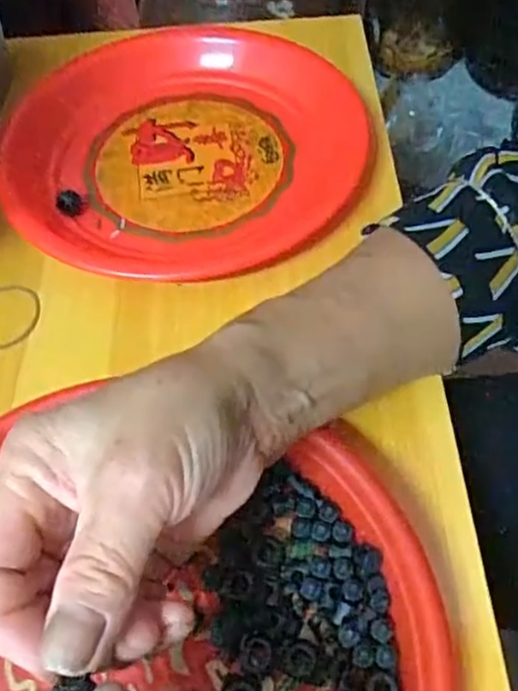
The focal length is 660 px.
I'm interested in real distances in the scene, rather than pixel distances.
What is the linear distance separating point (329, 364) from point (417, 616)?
10.4 centimetres

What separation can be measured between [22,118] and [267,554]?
1.067ft

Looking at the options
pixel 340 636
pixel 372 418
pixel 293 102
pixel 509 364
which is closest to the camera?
pixel 340 636

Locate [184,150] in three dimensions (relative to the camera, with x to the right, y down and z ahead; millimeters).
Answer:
(-49, -129, 432)

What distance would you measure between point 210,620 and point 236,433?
99mm

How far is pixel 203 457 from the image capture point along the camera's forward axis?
7.94 inches

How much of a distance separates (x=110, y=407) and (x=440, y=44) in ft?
3.847

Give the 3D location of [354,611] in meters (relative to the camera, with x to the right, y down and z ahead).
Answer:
(0.038, 0.107, 0.266)

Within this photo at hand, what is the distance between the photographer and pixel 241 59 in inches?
18.38

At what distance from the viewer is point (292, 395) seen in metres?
0.246

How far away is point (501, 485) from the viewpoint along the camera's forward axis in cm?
39.3

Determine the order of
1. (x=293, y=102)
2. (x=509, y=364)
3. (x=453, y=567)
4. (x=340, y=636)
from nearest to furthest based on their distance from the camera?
(x=340, y=636)
(x=453, y=567)
(x=509, y=364)
(x=293, y=102)

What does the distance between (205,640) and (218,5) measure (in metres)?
0.863

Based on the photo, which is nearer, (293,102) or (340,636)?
(340,636)

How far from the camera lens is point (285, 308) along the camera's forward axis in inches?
10.18

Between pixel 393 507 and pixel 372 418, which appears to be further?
pixel 372 418

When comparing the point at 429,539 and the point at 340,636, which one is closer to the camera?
the point at 340,636

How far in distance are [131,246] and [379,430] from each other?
0.588ft

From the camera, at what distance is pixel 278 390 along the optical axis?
0.242m

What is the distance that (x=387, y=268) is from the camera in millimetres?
285

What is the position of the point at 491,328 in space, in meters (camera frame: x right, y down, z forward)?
(0.109, -0.008, 0.308)

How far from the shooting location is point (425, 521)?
0.994 feet

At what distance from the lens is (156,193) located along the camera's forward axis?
0.410 metres
